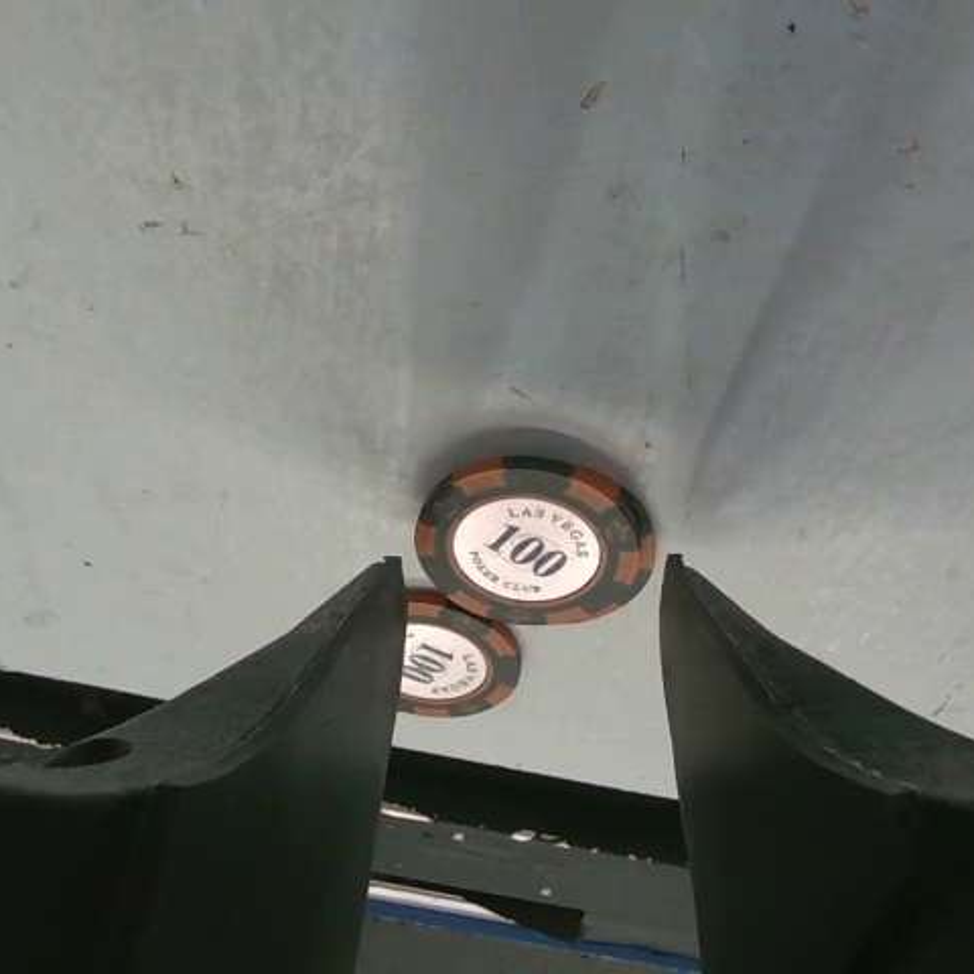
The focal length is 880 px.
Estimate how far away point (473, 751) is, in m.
0.21
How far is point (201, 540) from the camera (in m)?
0.17
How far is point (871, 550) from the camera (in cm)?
15.6
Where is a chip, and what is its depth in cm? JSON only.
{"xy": [534, 542], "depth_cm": 15.4}
